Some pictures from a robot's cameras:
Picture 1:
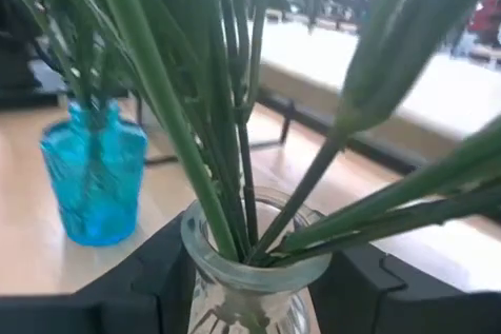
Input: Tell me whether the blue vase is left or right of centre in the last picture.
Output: left
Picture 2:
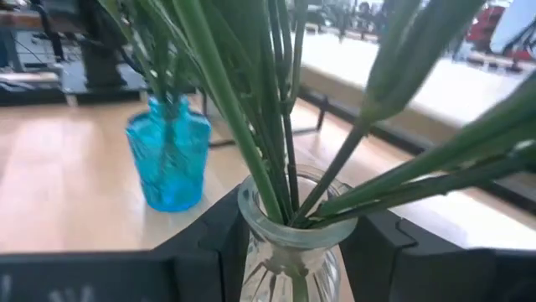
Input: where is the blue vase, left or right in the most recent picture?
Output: left
